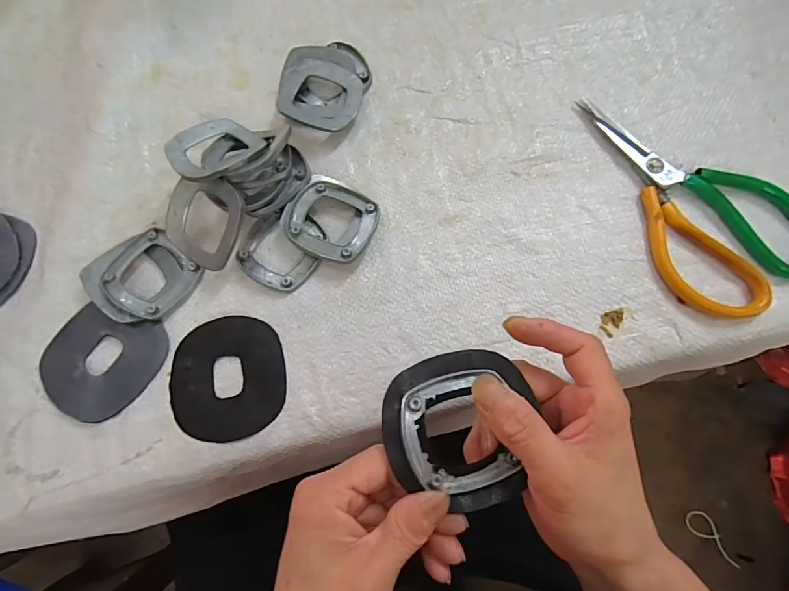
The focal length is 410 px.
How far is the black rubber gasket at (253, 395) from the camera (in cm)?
27.9
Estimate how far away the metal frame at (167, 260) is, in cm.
29.3
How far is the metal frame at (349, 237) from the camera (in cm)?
30.1
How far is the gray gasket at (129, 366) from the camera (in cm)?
28.4
